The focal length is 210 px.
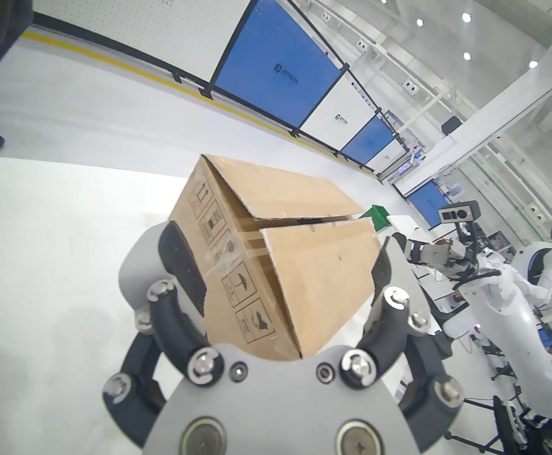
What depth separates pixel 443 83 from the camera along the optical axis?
446.3cm

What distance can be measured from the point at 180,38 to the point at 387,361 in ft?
8.295

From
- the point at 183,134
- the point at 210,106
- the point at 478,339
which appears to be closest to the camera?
the point at 183,134

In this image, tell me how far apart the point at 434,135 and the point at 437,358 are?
6.353 m

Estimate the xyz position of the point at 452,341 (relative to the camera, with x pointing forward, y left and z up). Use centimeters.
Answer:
(158.0, -138.2, -93.3)

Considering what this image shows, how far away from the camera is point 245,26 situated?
176.5 centimetres

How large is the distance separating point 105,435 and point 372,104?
3955mm

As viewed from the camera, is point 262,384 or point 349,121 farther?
point 349,121

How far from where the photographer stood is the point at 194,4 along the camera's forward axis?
1.511 m

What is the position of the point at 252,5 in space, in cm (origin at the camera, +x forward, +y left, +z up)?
(163.4, 25.8, 189.8)

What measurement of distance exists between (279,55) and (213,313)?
104.43 inches

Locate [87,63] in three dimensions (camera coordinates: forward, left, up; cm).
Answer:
(135.0, 141.9, 119.3)

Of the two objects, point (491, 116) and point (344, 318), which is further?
point (491, 116)

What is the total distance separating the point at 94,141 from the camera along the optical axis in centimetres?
106.5

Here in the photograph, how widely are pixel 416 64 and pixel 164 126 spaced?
19.708 feet

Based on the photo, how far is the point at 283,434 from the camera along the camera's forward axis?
0.044m

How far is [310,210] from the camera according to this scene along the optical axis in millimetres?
267

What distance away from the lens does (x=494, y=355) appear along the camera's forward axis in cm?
303.2

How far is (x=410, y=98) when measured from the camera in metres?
4.746

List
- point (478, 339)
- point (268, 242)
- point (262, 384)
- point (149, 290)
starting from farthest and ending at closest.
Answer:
point (478, 339)
point (268, 242)
point (149, 290)
point (262, 384)

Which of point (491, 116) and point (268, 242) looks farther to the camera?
point (491, 116)

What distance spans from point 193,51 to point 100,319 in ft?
8.009

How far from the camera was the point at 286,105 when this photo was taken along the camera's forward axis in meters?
2.686
